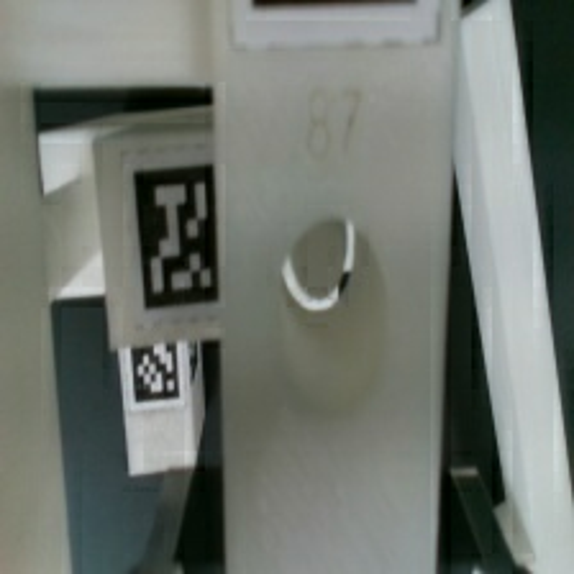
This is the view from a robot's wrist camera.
**Looking at this photo, is the spot at (x=201, y=178) or the spot at (x=521, y=283) farther from where the picture was taken?**
the spot at (x=521, y=283)

**Tell me the distance between the camera and the spot at (x=539, y=472). A rough figure will do.**
20 centimetres

**Tell me the distance between the camera and the spot at (x=67, y=316). A rough figure will do.**
21 centimetres

**Depth estimate for the spot at (x=531, y=413), please. A rough figure will do.**
19 centimetres

**Depth reading at the spot at (x=124, y=106)? A rough figure will do.**
20 centimetres

**Next, the distance between the spot at (x=67, y=316) and the spot at (x=521, y=283). A rough figure will do.**
22 centimetres

**What's the camera's distance to the spot at (x=539, y=190)? A rough figure will do.**
20 centimetres

